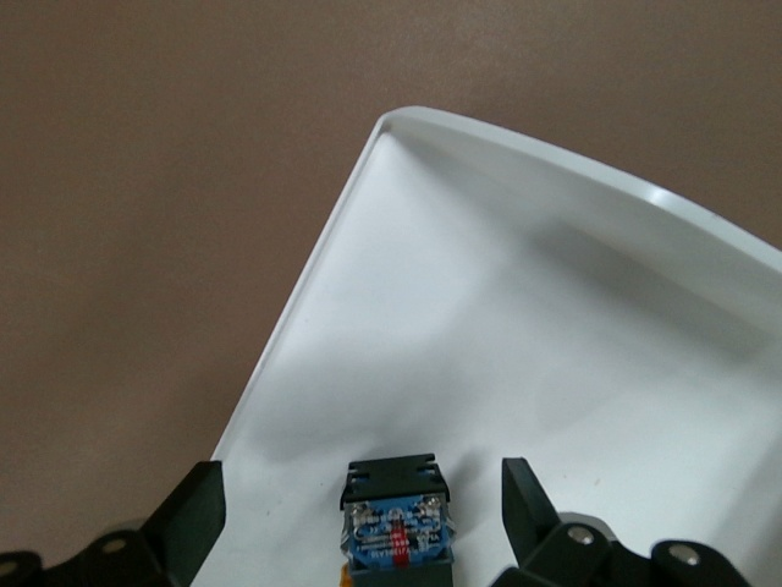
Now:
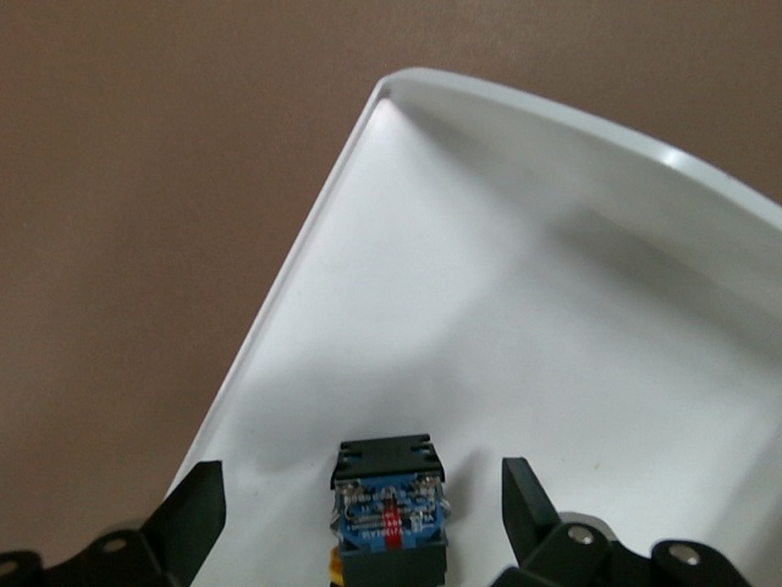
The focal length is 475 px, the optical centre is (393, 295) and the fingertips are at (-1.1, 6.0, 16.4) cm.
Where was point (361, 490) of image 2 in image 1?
[369, 512]
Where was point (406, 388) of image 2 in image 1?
[408, 400]
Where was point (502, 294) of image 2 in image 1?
[491, 304]
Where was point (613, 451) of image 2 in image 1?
[613, 462]
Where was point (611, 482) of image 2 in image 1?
[611, 492]
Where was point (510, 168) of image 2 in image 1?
[502, 191]
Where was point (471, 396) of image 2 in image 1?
[468, 403]
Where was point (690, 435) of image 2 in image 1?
[688, 445]
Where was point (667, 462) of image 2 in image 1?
[666, 471]
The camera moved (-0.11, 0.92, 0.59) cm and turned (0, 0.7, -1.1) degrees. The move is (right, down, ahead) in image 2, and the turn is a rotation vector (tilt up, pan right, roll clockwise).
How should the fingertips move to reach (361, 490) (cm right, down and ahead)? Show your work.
Match in image 1: (369, 512)
Lens distortion: small
Corrected for the turn = (369, 512) rotated by (0, -0.7, 1.1) degrees = (359, 512)
Parallax in y = 512 − 490 = 22 px
Pixels from centre = 512 − 295 = 217 px
Depth = (focal length × move down − pixels from centre × move ahead) / parallax = (475 × 0.92 − 217 × 0.59) / 22 = (437 − 128.03) / 22 = 308.97 / 22 = 14.0 cm
Right of the camera = (x − centre x) × depth / focal length = (361 − 393) × 14.0 / 475 = -0.9 cm
Down from the camera = (y − centre y) × depth / focal length = (490 − 295) × 14.0 / 475 = 5.7 cm
Offset = (right, down, depth) − fingertips = (-0.9, 5.7, 14.0) − (-1.1, 6.0, 16.4) = (0.2, -0.3, -2.4) cm
Would the fingertips close on that exact spot? yes
